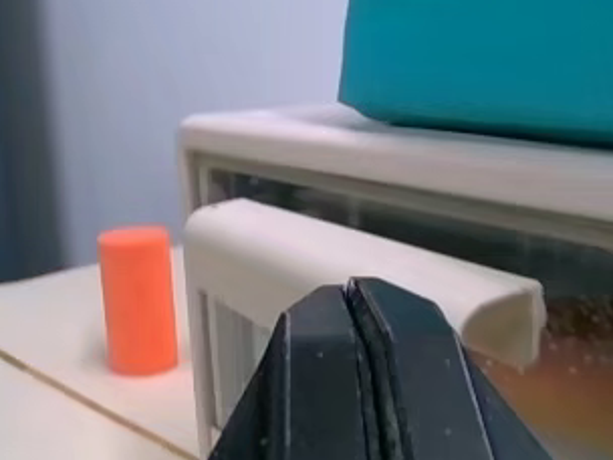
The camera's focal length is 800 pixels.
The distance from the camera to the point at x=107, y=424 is 0.485 meters.
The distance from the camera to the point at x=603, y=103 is 0.177 meters.
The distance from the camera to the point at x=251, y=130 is 0.282 meters.
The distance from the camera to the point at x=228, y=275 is 0.205 meters.
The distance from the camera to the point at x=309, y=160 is 0.254 meters.
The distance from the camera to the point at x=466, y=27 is 0.210 meters.
